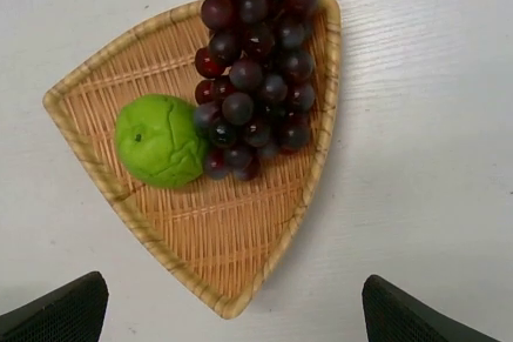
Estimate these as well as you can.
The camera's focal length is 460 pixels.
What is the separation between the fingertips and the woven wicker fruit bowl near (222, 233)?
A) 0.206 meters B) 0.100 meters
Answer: A)
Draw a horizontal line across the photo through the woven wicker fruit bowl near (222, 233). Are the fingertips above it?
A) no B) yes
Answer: A)
